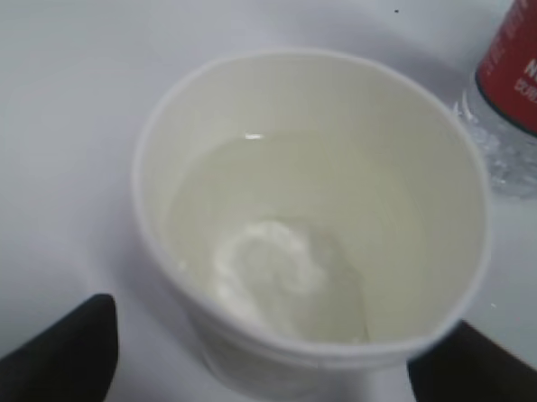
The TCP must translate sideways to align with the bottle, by 94 millimeters to the right.
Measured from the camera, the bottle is 180 millimeters away.
